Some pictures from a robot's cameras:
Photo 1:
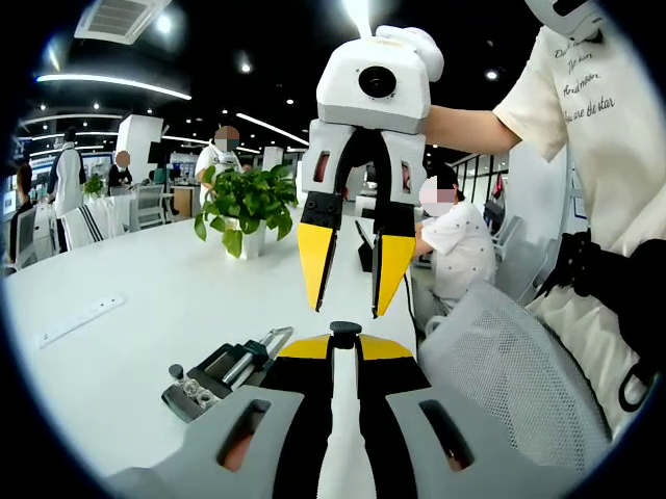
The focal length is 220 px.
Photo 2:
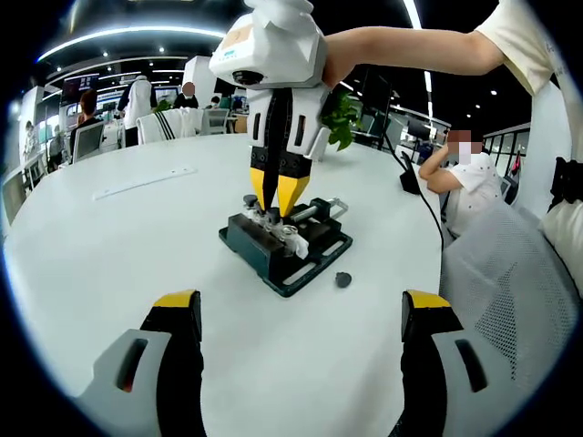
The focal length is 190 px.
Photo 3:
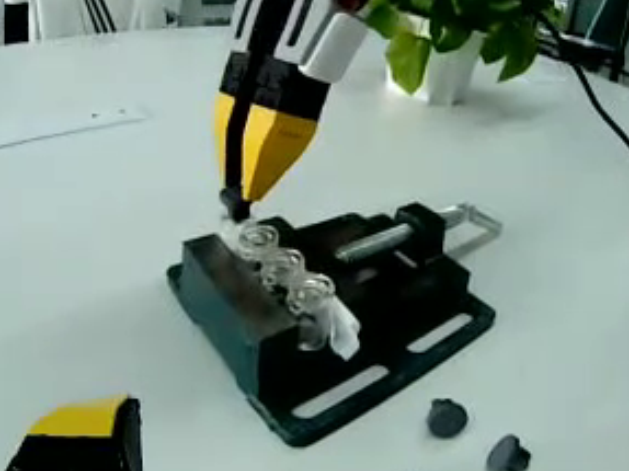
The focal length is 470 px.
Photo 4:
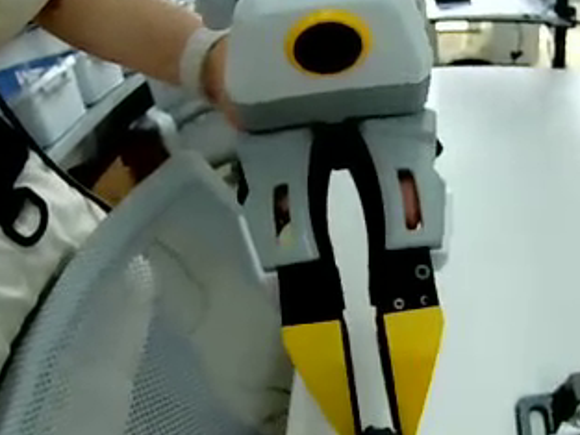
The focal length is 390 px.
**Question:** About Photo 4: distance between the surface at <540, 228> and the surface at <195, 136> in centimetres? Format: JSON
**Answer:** {"estimate_cm": 140.8}

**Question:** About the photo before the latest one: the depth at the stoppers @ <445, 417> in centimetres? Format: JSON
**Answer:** {"estimate_cm": 19.2}

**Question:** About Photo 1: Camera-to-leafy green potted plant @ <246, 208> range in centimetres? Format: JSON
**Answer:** {"estimate_cm": 60.7}

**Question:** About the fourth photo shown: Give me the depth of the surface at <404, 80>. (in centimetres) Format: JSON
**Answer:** {"estimate_cm": 13.0}

